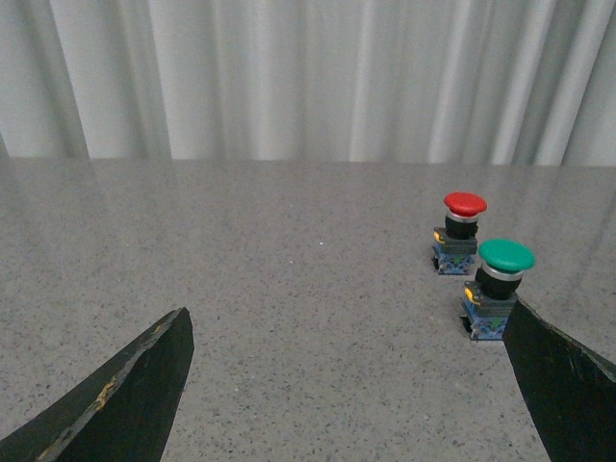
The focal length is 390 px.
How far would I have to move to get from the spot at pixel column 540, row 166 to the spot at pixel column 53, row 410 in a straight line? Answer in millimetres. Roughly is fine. around 762 mm
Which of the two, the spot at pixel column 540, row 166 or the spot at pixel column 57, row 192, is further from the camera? the spot at pixel column 540, row 166
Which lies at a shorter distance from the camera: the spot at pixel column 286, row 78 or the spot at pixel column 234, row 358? the spot at pixel column 234, row 358
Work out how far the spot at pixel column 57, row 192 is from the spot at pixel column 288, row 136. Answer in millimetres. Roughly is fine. around 365 mm
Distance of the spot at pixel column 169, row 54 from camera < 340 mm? no
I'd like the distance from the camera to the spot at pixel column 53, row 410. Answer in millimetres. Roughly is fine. around 65 mm
